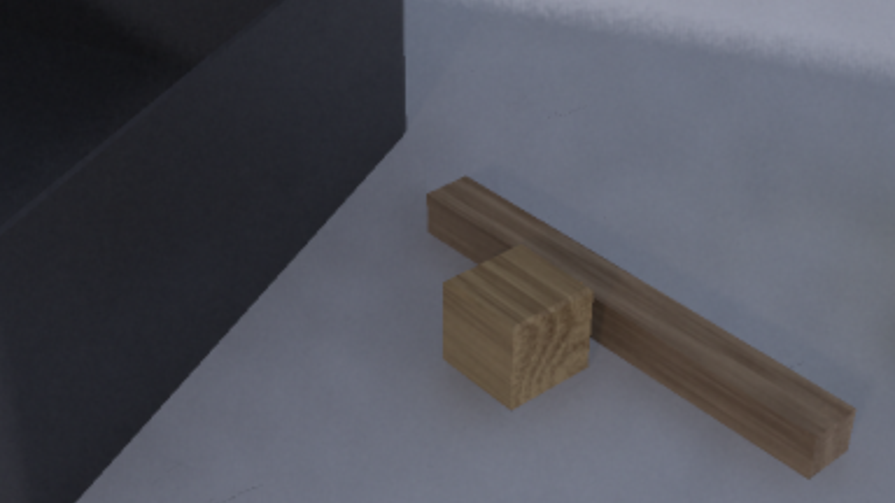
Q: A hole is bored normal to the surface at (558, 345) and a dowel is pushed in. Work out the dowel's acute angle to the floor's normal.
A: 90°
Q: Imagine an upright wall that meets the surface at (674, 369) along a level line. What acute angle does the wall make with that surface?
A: 0°
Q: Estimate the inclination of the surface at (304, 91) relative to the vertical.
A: 0°
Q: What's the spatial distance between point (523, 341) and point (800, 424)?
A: 0.089m
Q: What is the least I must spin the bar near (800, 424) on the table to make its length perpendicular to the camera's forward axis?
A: 49°
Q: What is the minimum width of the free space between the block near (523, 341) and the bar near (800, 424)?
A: 0.013m
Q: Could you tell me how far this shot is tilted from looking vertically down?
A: 55°
